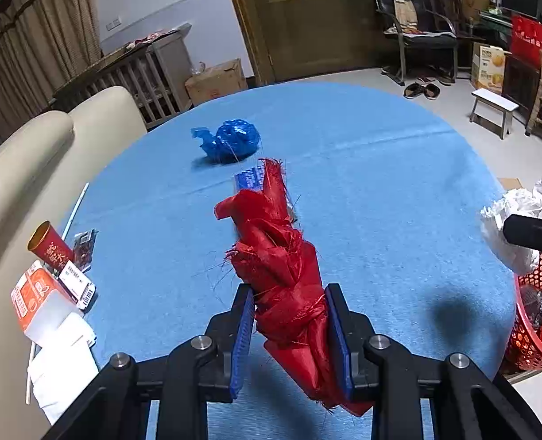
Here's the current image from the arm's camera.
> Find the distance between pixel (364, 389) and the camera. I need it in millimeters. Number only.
60
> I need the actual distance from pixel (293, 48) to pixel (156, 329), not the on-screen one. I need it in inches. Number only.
105.3
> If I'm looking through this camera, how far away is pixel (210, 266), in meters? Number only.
0.321
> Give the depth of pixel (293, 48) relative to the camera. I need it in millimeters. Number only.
2242
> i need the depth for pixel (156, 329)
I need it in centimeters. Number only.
27.6
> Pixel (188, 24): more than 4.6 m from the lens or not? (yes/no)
no
